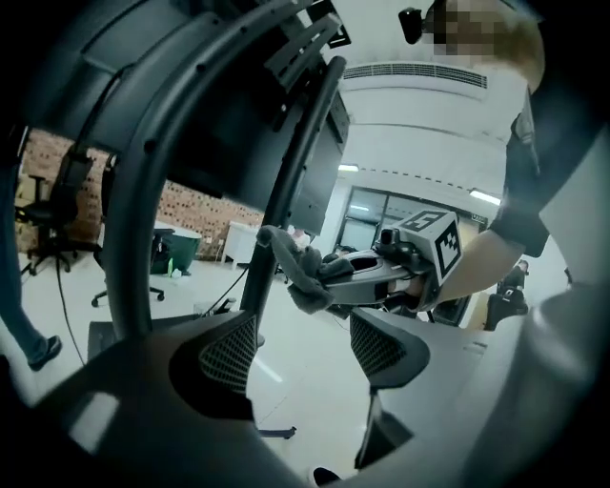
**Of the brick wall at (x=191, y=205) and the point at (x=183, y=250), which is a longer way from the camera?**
the brick wall

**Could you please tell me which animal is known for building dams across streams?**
The beaver

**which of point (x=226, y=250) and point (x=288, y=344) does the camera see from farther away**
point (x=226, y=250)

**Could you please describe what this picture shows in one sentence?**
A wide-angle view from a gripper with two dark ridged jaws shows a person holding a grey device with a black-and-white patterned cube on it, in a bright room with office chairs and a brick wall.

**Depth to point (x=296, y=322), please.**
~5.1 feet

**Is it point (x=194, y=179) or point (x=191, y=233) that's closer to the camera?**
point (x=194, y=179)

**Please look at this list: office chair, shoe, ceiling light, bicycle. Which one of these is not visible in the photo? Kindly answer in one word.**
Bicycle

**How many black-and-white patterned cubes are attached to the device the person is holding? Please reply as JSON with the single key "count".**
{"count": 1}

